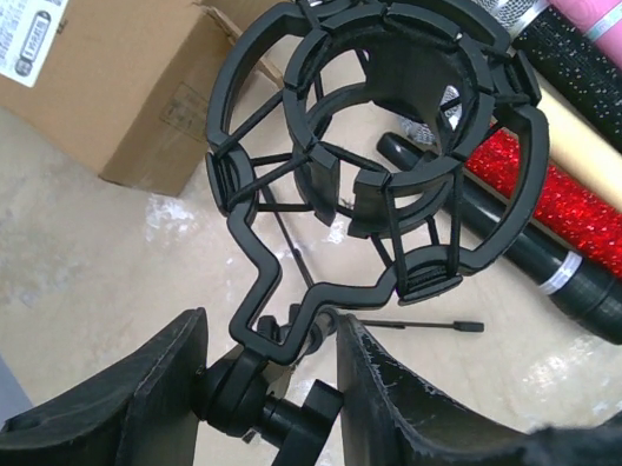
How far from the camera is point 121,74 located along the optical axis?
0.328 m

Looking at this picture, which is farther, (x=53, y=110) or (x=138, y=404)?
(x=53, y=110)

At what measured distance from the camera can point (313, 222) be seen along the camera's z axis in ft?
1.433

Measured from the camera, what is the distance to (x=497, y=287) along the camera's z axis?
16.25 inches

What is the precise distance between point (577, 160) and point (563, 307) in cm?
11.0

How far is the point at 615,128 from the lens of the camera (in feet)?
1.243

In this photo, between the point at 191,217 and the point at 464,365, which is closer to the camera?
the point at 464,365

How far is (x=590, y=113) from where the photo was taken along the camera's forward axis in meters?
0.384

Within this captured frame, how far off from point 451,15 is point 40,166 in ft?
1.456

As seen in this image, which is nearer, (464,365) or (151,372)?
(151,372)

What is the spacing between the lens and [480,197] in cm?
39.1

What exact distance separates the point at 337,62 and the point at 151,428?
412 mm

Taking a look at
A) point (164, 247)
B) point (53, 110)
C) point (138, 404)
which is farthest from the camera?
point (164, 247)

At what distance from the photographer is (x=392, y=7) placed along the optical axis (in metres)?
0.147

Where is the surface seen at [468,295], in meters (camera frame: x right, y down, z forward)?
(0.128, 0.051, 0.416)

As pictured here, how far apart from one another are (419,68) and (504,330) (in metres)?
0.310

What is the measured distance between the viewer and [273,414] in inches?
4.54

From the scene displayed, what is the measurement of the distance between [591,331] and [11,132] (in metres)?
0.535

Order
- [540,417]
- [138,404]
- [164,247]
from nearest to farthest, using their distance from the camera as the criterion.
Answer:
1. [138,404]
2. [540,417]
3. [164,247]

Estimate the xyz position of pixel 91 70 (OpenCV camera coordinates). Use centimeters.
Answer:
(-14.5, -10.7, 33.1)

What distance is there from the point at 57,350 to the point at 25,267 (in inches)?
3.31

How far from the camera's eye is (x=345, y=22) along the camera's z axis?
0.476 ft

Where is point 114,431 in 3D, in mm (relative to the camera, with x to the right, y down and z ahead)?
(-26, 26, 66)
